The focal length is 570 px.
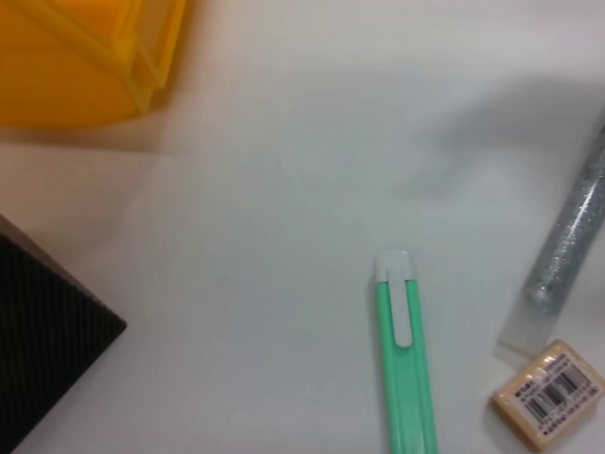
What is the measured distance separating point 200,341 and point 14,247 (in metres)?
0.09

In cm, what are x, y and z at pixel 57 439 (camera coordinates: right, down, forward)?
(-8.9, 7.8, 21.6)

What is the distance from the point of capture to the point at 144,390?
0.22m

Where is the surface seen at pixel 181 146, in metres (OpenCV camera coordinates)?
(-0.053, -0.039, 0.268)

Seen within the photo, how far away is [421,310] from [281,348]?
5.5 cm

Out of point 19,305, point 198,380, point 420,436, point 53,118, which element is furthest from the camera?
point 53,118

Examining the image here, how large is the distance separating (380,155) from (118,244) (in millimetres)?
120

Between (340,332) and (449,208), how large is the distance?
6.8 cm

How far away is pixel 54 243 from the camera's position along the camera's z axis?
0.25 metres

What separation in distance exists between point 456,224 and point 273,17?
0.476 feet

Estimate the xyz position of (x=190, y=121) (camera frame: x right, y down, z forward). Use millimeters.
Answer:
(-50, -51, 274)

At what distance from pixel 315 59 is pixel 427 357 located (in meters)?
0.15

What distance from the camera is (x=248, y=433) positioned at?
208mm

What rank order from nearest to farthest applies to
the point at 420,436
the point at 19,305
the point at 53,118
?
the point at 19,305, the point at 420,436, the point at 53,118

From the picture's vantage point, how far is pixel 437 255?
0.23 m

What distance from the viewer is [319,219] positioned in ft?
0.79

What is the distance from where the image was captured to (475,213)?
23.4 centimetres

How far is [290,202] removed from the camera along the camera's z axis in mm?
248

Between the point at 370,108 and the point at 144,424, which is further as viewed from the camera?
the point at 370,108

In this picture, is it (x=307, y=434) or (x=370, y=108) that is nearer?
(x=307, y=434)

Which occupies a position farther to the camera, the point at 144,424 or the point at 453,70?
the point at 453,70

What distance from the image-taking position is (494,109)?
0.836 feet

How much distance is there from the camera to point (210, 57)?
29.0 centimetres
